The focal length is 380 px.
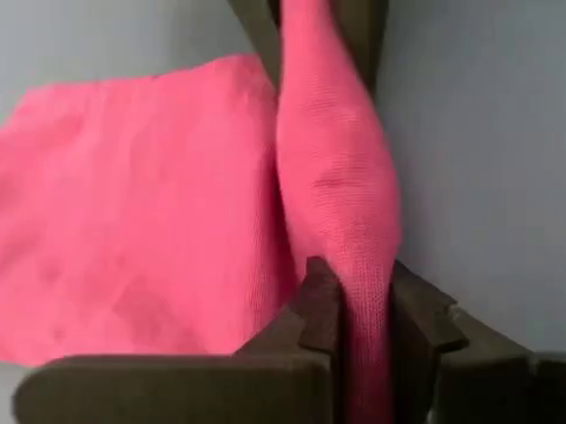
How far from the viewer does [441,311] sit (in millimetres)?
69

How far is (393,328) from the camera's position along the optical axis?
0.263ft

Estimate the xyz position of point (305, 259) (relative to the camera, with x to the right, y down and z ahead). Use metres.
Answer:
(0.007, 0.014, 0.109)

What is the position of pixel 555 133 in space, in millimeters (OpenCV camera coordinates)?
(81, -23, 105)

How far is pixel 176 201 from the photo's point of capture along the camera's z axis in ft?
0.50

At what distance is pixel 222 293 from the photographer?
0.427 feet

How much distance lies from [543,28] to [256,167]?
0.341 ft

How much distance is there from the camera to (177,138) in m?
0.16

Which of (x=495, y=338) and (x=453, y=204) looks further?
(x=453, y=204)

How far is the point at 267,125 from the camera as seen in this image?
0.14 meters

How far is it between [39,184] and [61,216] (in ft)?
0.07

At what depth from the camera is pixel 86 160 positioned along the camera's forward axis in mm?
174

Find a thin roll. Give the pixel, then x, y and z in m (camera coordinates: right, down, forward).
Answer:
(337, 201), at (0.014, -0.003, 0.096)

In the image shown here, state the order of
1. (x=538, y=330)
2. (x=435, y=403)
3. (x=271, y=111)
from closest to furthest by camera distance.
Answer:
(x=435, y=403) < (x=538, y=330) < (x=271, y=111)

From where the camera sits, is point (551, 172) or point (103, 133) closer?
point (551, 172)

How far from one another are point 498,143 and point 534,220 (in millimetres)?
27

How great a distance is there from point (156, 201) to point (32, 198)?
63 millimetres

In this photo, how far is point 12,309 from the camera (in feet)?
0.54
